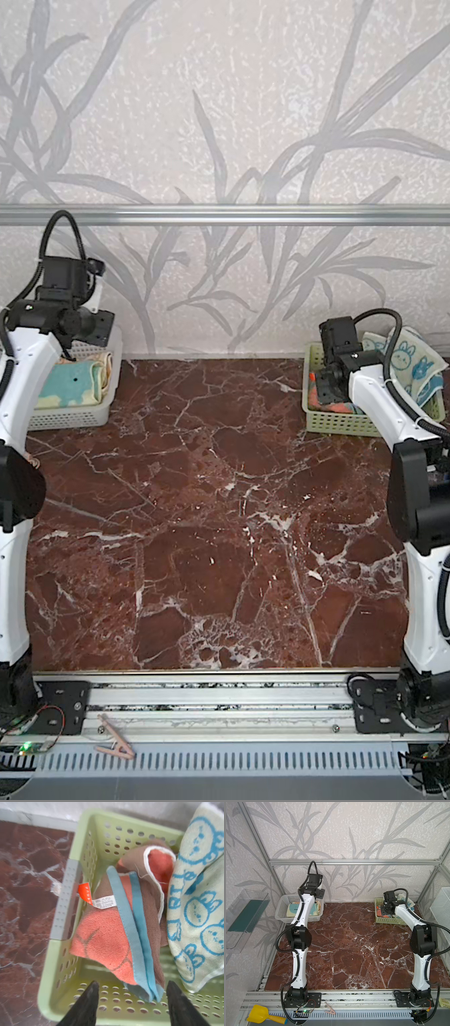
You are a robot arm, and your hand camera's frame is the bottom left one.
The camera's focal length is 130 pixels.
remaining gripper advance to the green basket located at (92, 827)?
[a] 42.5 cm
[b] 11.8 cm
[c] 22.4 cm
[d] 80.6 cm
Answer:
b
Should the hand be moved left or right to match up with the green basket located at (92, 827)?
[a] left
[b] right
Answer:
a
